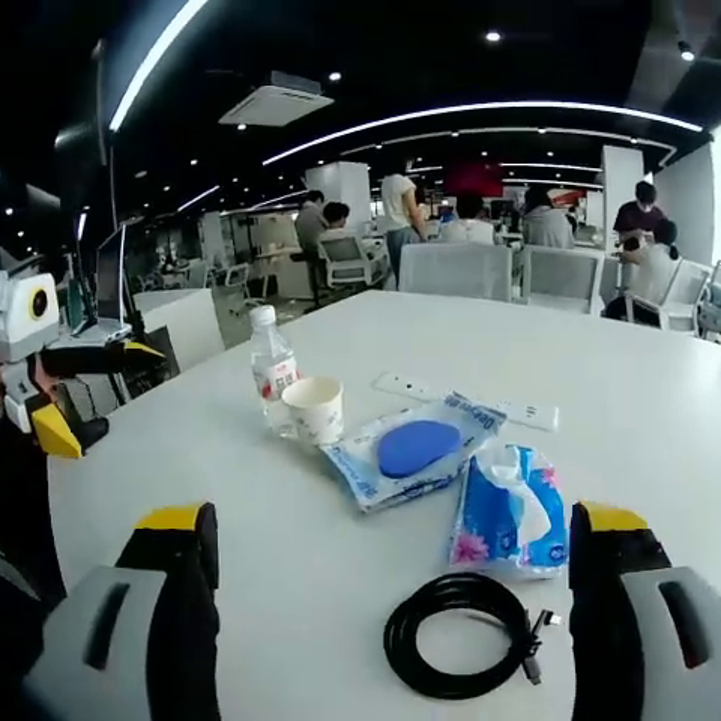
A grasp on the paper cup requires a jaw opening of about 6.4 centimetres.
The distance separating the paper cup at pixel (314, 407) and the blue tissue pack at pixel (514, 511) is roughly 23.3 centimetres.
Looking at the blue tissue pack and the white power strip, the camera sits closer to the blue tissue pack.
